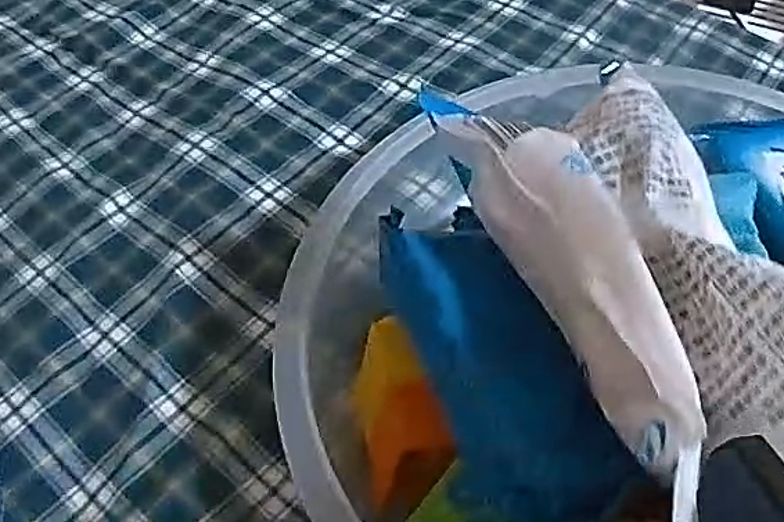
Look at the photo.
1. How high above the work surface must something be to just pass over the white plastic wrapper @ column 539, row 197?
8.7 cm
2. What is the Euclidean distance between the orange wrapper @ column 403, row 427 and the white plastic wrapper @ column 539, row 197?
6.3 cm
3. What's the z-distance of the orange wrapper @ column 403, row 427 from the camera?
19.5 cm
